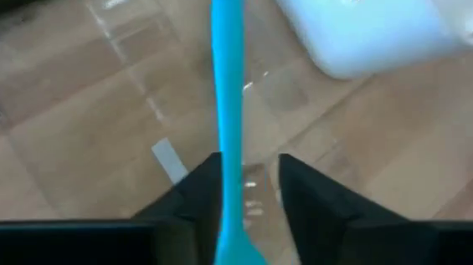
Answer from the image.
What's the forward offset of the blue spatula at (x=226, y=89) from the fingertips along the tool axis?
approx. 0.046 m
